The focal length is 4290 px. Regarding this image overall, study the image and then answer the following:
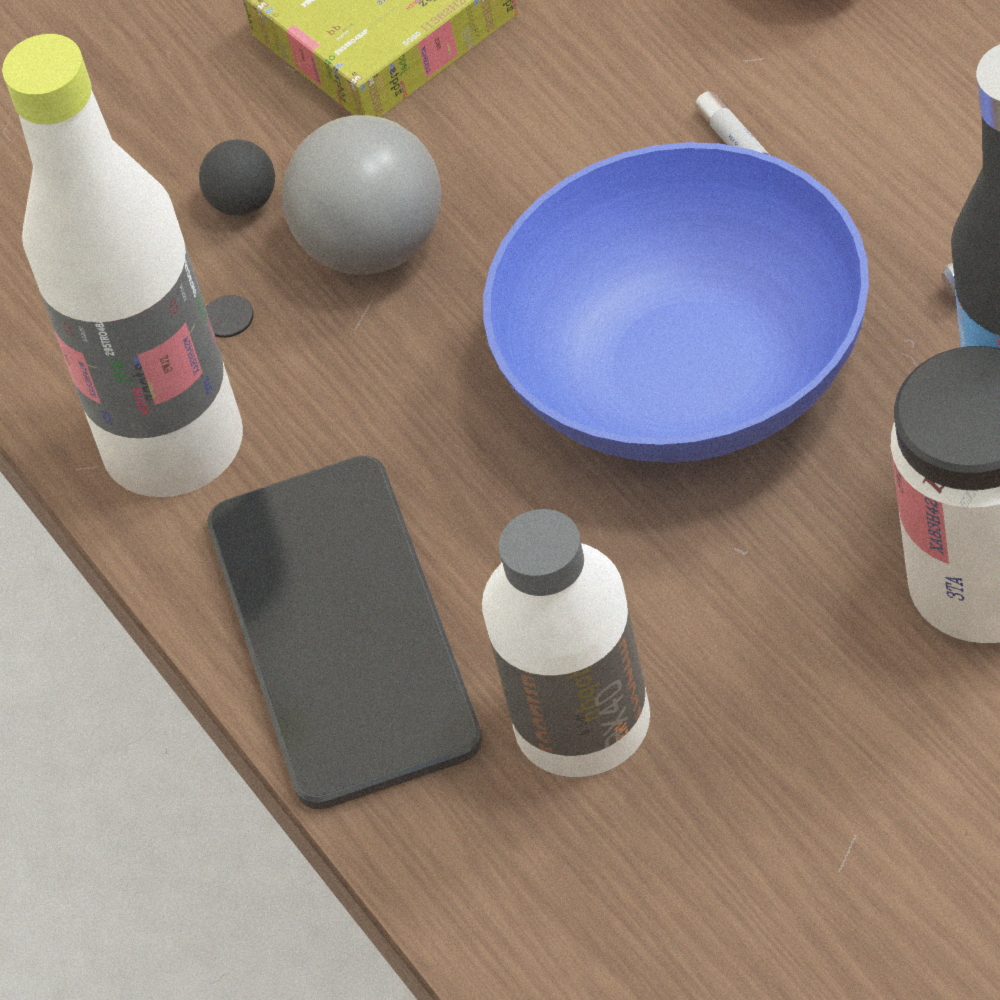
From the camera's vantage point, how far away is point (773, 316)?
1.76 m

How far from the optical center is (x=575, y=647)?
158.1cm

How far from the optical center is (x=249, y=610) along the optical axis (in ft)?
5.60

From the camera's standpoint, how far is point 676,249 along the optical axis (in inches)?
70.08

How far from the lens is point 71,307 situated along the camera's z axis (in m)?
1.66

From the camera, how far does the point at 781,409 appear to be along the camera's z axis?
5.494 feet

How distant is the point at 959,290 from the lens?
5.255 ft

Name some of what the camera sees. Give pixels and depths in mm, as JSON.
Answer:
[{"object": "ball", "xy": [361, 194], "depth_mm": 1762}, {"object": "bottle", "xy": [118, 286], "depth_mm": 1652}]

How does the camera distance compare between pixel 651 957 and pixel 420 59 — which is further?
pixel 420 59

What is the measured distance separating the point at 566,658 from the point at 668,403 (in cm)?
19.3

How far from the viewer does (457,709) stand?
1663 millimetres

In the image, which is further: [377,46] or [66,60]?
[377,46]

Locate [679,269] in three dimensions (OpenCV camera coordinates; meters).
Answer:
(0.075, -0.096, 1.780)

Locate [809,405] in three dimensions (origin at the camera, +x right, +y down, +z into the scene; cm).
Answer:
(12.2, -3.7, 169.1)

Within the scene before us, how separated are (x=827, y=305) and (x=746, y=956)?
0.29 m

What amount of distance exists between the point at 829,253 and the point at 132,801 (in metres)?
0.82

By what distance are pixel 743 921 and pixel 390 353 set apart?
0.32 metres

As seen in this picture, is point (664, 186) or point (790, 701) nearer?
point (790, 701)
